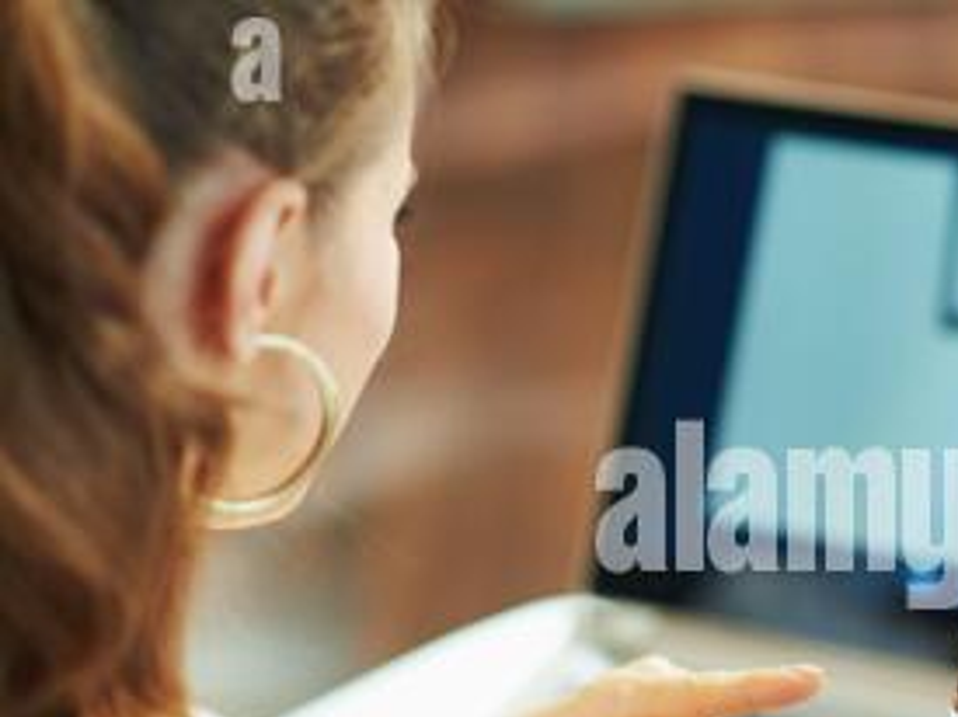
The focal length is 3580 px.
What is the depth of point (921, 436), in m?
1.479
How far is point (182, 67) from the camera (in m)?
1.009
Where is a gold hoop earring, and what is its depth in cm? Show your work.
Location: (308, 468)
Endpoints: (249, 527), (322, 360)
Apparent size = sqrt((322 - 249)**2 + (527 - 360)**2) = 182 px
Real size ~ 5.8 cm
Depth = focal length * real size / apparent size = 3580 * 5.8 / 182 = 114.1 cm
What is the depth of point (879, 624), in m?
1.484
